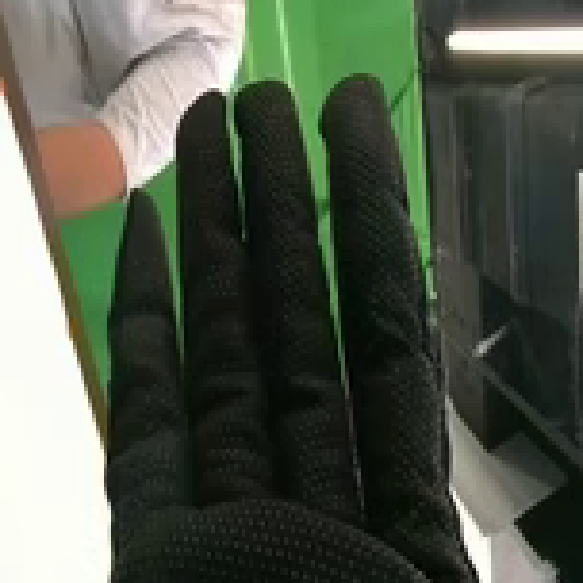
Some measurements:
Tell me the distance from the viewpoint to point 17,174. Use meters.
0.37

What is the distance between point 289,51 and point 535,339, measured point to point, in meters?
1.73

Is point 535,339 in front of point 289,51, as seen from the camera?
no

Is the separation between point 55,504 and the camera under 0.2 metres?
no

depth from camera for point 538,331
Use meters.
2.31

Let me know whether point 538,389 is farther from the camera than 6 metres.
no

Estimate the real-world distance between point 581,581 and point 538,389. Use meters.
0.57

